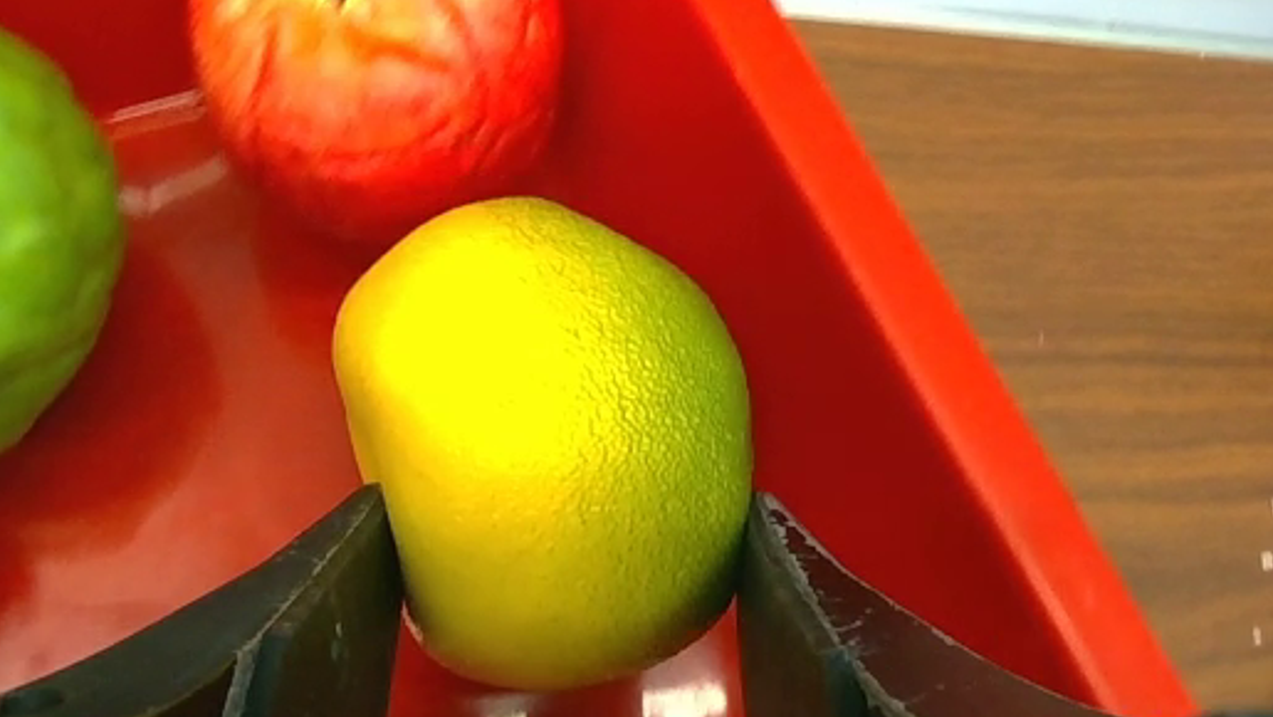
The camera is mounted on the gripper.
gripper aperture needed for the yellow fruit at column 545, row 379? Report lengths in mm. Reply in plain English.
The yellow fruit at column 545, row 379 is approximately 52 mm in width.
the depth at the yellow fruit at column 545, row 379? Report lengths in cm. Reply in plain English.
The z-distance from the camera to the yellow fruit at column 545, row 379 is 12.0 cm.
